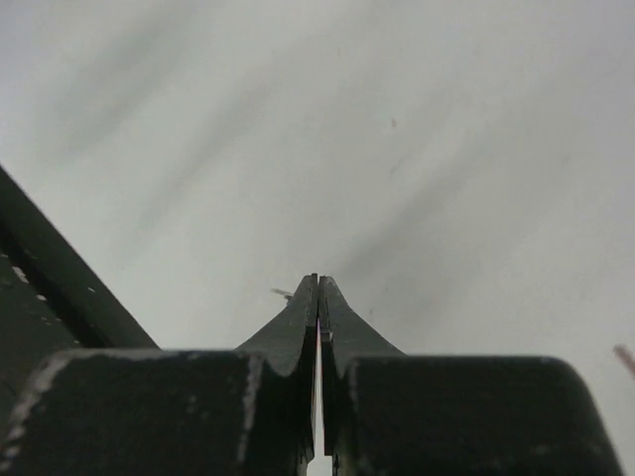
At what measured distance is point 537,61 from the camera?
0.30 meters

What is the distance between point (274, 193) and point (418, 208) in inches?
4.37

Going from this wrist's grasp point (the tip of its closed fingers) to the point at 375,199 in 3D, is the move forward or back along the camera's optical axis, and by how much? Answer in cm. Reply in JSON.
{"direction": "forward", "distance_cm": 14.8}

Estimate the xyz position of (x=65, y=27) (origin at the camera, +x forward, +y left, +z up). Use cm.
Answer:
(31.5, 21.0, 17.6)

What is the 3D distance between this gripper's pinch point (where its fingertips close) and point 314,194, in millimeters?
159

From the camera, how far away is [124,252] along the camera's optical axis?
0.991ft

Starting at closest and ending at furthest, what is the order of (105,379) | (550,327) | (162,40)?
(105,379)
(550,327)
(162,40)

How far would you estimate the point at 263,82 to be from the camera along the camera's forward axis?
30.7 centimetres

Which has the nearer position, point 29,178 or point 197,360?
point 197,360

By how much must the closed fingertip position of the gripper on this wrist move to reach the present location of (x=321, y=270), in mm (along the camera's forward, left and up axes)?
(146, -1, -5)

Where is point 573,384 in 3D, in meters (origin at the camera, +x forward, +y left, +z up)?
(0.033, -0.022, -0.012)

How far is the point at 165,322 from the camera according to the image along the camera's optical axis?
299 millimetres

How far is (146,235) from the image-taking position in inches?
11.90

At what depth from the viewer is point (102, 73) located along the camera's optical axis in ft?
1.02

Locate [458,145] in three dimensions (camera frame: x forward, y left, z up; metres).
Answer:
(0.299, -0.106, 0.074)

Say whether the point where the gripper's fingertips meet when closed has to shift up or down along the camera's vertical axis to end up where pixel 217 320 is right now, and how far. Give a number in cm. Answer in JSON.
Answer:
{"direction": "down", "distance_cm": 4.4}

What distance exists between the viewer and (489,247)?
29.3 cm

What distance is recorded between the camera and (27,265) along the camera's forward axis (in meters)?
0.30

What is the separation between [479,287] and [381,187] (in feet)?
0.35

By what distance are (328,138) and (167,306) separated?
0.594 feet

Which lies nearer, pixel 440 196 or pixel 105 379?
pixel 105 379

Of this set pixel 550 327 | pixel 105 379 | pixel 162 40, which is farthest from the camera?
pixel 162 40

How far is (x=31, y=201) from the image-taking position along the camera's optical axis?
0.31m

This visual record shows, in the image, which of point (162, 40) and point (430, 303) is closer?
point (430, 303)

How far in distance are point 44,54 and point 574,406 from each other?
0.41 metres

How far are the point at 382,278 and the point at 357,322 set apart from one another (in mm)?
200

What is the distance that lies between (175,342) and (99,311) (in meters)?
0.07
